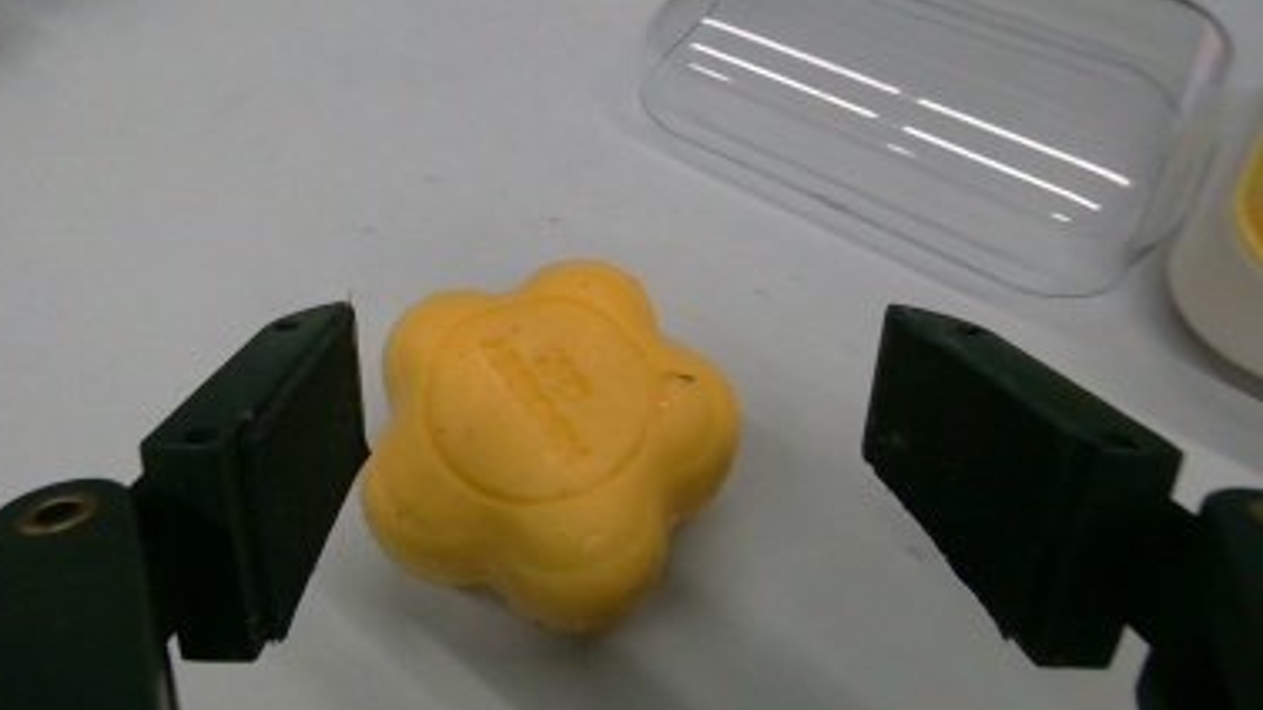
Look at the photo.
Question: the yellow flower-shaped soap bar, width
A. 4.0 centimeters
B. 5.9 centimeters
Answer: B

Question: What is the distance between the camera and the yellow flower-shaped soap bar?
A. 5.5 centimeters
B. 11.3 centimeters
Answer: B

